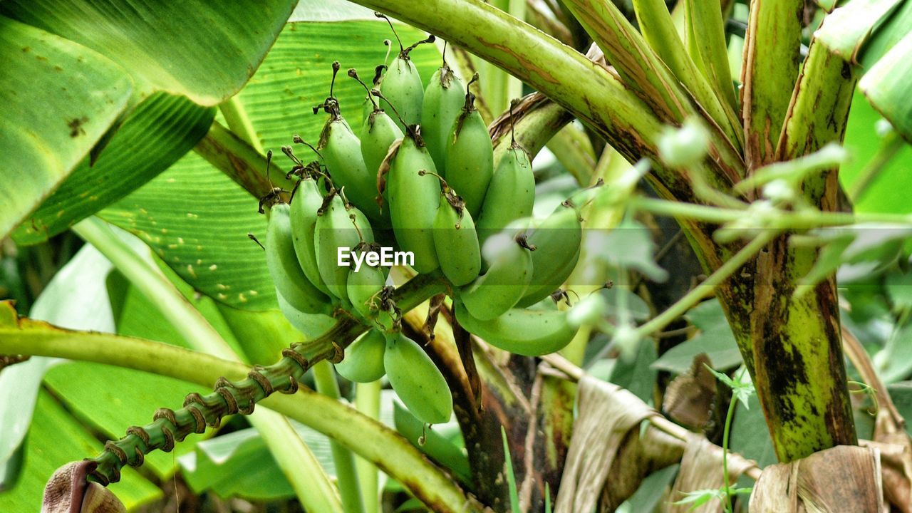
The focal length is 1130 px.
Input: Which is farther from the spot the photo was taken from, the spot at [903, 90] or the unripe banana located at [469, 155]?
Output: unripe banana located at [469, 155]
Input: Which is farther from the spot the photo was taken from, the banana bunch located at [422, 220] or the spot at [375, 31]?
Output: spot at [375, 31]
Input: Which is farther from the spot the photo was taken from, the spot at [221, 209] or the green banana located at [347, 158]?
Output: spot at [221, 209]
